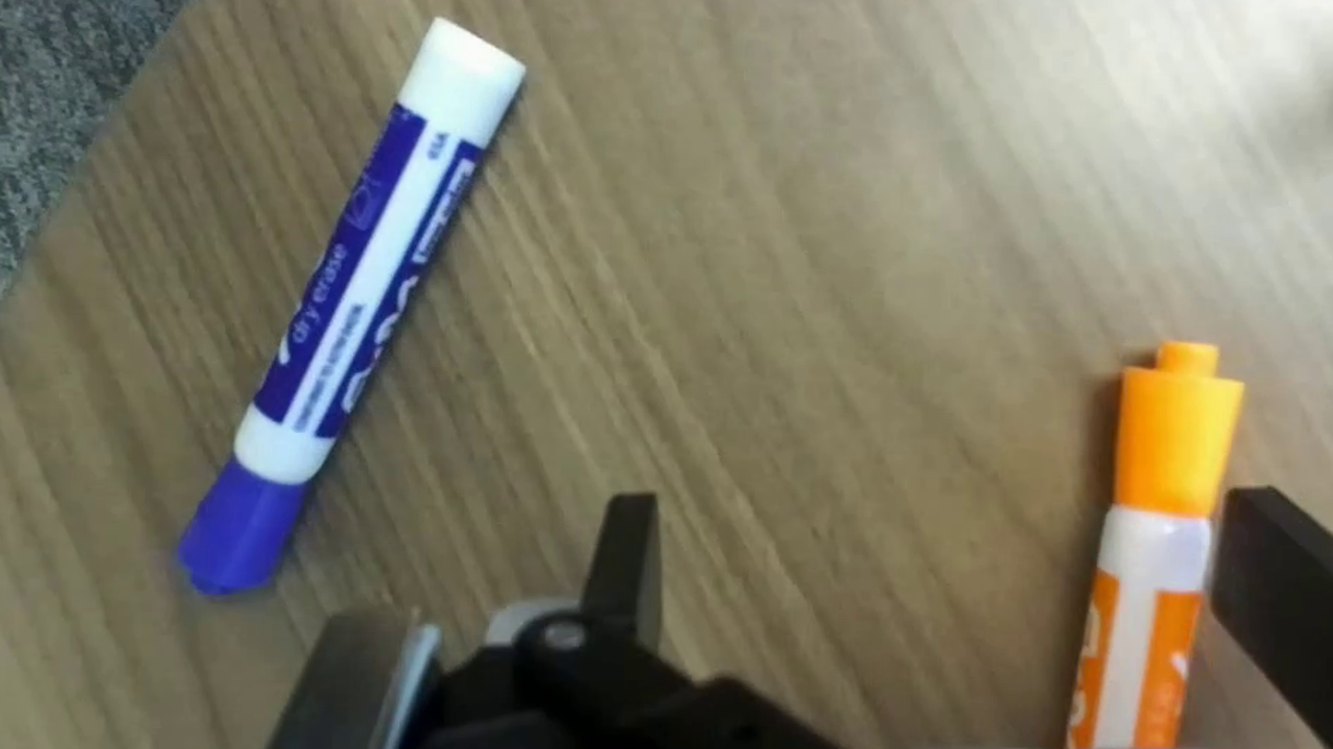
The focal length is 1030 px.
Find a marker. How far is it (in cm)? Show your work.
Position in the image: (461, 82)
Opposite edges: (206, 591), (482, 41)
Size in the image = sqrt((482 - 206)^2 + (591 - 41)^2) = 615 px
True size ≈ 11.9 cm
Distance from the camera = focal length * true size / size in the image = 1030 * 11.9 / 615 = 19.9 cm
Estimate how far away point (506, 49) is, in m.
0.199
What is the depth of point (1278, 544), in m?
0.143
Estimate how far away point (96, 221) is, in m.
0.221
